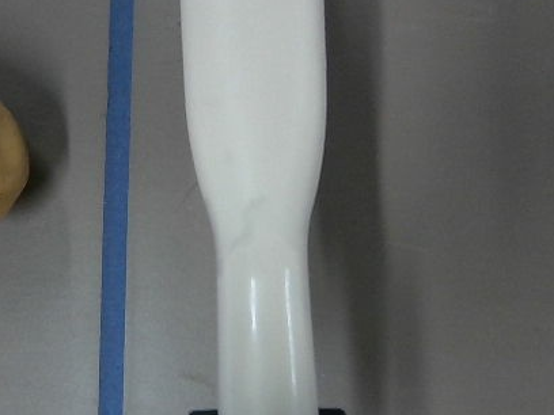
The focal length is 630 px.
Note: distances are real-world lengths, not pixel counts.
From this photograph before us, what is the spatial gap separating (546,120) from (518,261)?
0.178 feet

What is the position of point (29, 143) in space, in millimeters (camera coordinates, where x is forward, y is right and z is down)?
(251, -101, -26)

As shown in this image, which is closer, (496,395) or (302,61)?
(302,61)

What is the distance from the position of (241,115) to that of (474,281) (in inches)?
5.01

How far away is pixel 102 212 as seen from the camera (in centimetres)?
24.9

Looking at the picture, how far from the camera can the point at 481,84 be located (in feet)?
0.82

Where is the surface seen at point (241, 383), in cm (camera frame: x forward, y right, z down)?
(15.0, -0.9, 4.2)

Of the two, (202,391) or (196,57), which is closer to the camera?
(196,57)

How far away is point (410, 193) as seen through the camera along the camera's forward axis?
24.9cm

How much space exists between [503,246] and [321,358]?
0.08 m

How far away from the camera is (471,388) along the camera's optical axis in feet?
0.80

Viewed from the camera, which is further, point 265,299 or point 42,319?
point 42,319

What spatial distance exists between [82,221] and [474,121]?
0.519ft

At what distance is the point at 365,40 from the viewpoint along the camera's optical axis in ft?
0.83

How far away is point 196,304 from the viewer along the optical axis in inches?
9.75

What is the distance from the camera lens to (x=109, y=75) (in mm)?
252

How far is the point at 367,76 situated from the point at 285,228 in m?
0.11

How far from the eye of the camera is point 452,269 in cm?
24.7

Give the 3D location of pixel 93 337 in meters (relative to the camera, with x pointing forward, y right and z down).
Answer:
(0.247, -0.074, 0.052)

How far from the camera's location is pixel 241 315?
154 millimetres
